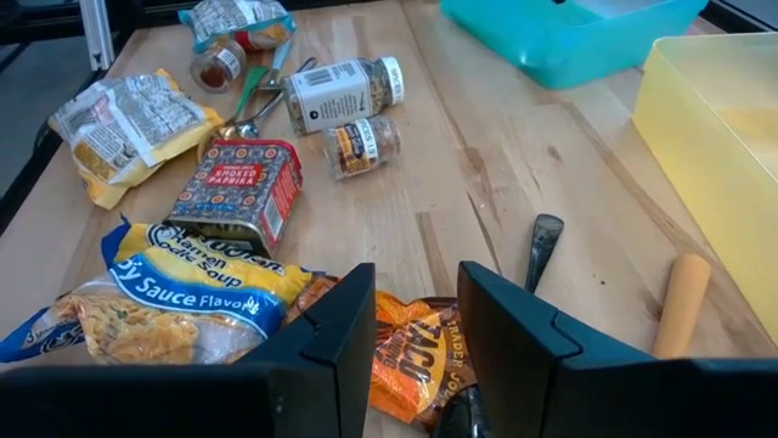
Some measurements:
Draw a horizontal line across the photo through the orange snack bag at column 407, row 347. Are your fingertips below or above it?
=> above
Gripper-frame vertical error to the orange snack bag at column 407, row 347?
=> down by 3.4 inches
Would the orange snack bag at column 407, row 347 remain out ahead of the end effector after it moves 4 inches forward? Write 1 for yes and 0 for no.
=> 0
